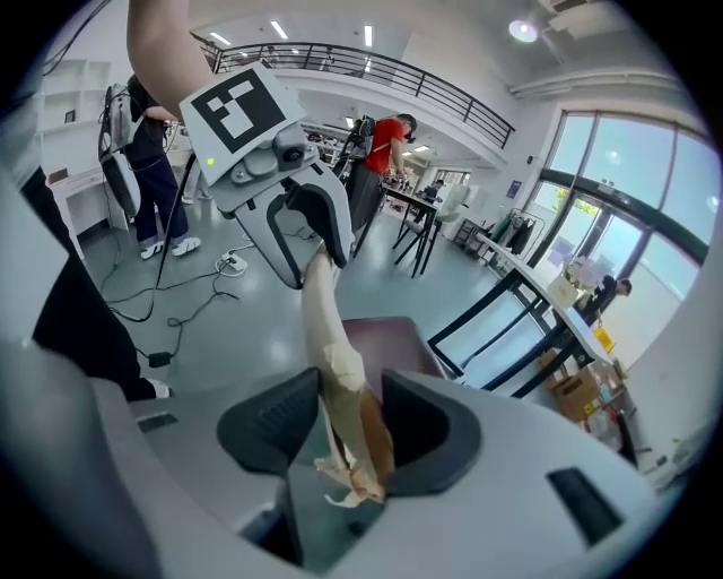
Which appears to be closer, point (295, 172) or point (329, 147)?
point (295, 172)

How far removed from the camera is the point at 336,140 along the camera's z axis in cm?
327.7

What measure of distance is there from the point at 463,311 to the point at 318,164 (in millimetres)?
1909

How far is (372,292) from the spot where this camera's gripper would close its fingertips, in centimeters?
126.7

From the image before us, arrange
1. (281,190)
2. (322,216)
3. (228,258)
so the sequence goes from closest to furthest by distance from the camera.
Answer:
(281,190) → (322,216) → (228,258)

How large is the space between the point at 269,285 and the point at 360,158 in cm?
123.7

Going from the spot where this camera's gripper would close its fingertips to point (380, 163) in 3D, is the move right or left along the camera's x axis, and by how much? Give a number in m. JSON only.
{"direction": "right", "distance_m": 0.222}

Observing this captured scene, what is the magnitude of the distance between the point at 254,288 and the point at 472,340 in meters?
1.739

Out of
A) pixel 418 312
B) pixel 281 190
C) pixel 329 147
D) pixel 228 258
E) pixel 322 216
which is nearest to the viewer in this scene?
pixel 281 190

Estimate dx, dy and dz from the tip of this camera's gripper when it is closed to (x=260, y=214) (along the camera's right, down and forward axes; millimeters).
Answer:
(-74, -116, 23)

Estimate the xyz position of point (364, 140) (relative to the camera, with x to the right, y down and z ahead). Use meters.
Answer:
(0.088, -1.201, 1.141)

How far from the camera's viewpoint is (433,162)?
15.633 feet

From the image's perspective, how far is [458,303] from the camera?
5.498 ft

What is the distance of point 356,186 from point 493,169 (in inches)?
185.54

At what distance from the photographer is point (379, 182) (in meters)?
1.333

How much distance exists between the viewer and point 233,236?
1335 mm

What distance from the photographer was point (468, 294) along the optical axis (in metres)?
1.932

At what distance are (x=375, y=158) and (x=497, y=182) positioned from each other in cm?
422.6

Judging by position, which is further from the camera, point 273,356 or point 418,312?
point 418,312

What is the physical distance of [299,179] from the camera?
0.462 feet

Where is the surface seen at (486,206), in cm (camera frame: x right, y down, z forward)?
(338.3, -205.0, 343.8)

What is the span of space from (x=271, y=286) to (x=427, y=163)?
6502 mm

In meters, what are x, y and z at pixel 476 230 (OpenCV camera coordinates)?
(3.108, -1.437, 3.641)

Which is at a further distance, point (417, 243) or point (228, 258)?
point (417, 243)

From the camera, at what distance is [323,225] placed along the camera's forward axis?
0.589ft

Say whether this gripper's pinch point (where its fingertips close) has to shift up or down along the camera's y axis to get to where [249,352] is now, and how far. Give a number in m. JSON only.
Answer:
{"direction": "down", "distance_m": 0.257}

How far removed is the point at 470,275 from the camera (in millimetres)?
2541
